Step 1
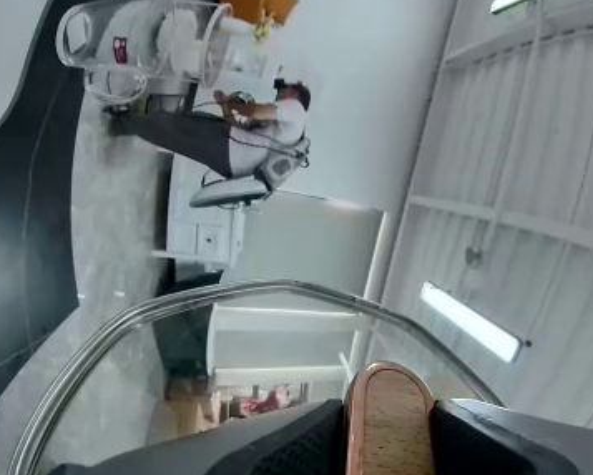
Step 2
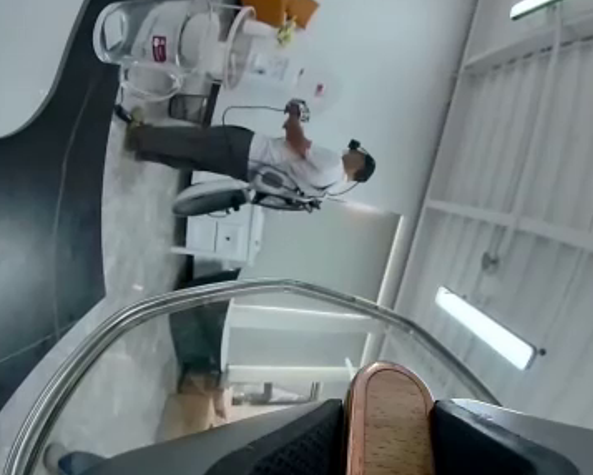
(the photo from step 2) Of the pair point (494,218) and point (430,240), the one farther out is point (430,240).
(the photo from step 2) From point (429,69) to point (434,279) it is 2.70 m.
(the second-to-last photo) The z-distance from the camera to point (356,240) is 3.26 m.
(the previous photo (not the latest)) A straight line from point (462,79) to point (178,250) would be 3.67 m long.
